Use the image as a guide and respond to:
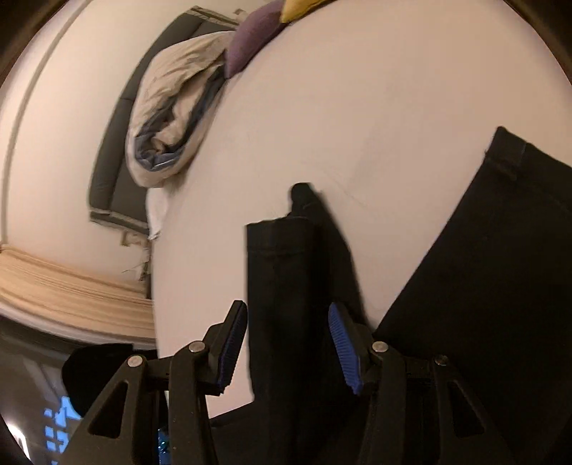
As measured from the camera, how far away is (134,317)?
4.910 feet

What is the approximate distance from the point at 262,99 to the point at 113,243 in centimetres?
219.5

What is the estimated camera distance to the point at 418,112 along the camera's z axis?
0.114 meters

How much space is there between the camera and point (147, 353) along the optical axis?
110.3 cm

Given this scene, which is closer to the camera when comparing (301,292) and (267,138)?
(301,292)

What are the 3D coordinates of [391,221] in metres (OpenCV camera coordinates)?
(0.066, -0.016, 0.125)

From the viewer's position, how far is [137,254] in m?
1.908

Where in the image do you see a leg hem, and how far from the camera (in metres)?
[282, 250], 0.157 metres

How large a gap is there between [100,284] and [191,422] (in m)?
2.344

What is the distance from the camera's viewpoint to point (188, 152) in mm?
773

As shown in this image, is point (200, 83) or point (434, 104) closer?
point (434, 104)

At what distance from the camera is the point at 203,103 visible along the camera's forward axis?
772mm

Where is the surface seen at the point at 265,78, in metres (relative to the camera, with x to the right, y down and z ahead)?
(-0.045, -0.368, 0.377)

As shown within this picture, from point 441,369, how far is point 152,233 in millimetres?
1591

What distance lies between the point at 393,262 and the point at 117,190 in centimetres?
210.9

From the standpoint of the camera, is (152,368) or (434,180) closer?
(152,368)

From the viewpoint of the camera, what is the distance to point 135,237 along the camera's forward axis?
180.4cm

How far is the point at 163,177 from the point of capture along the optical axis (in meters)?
0.819
